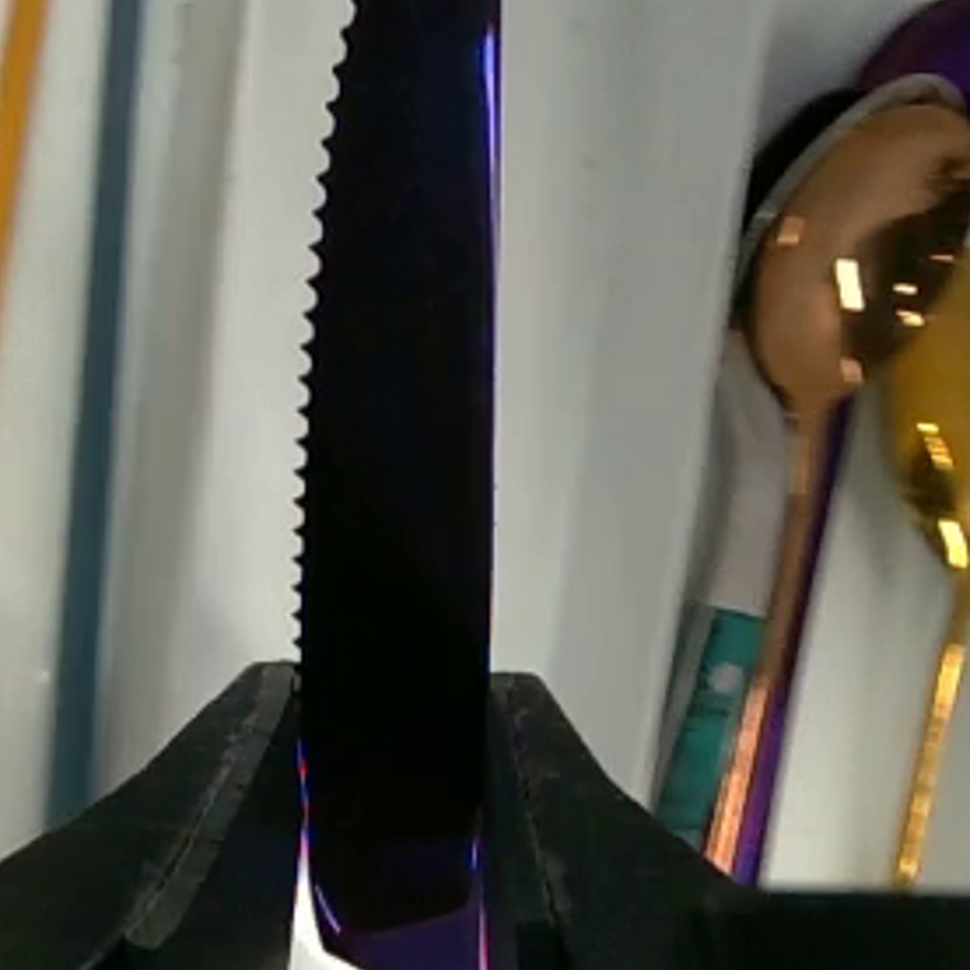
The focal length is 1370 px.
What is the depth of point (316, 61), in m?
0.212
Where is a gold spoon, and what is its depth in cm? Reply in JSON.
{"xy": [964, 414], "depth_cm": 26.8}
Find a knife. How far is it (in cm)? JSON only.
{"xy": [397, 470], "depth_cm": 12.1}
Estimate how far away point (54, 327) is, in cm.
20.2
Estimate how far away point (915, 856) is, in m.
0.288
